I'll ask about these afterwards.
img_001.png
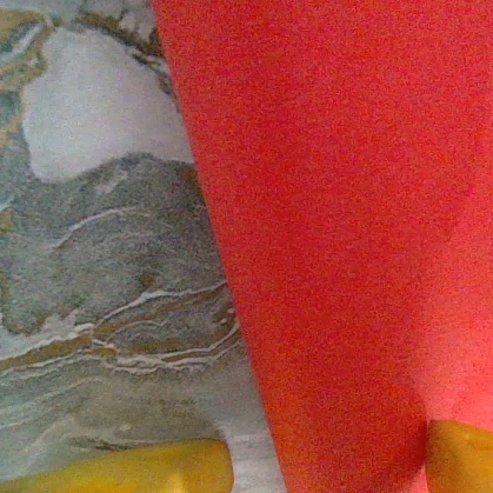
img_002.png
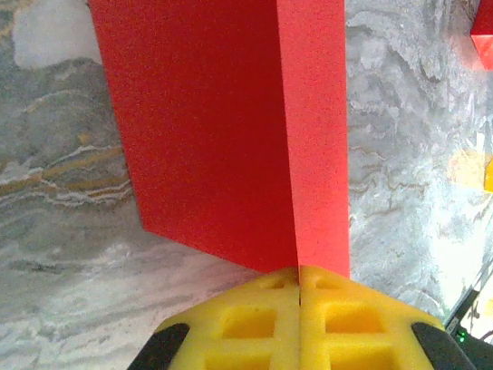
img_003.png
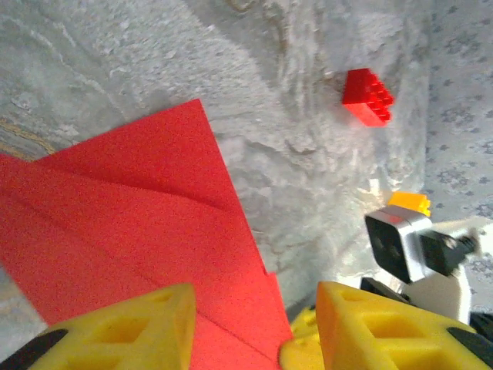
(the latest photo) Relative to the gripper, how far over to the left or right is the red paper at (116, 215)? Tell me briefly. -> Around 57 mm left.
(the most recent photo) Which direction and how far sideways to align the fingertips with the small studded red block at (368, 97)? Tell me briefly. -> Should be 96 mm right.
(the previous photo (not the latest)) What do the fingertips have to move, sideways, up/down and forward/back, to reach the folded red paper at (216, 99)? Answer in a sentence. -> Go 17 mm left, 50 mm up and 1 mm forward.
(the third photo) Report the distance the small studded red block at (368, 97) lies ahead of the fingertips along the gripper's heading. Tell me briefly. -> Roughly 194 mm ahead of the tips.
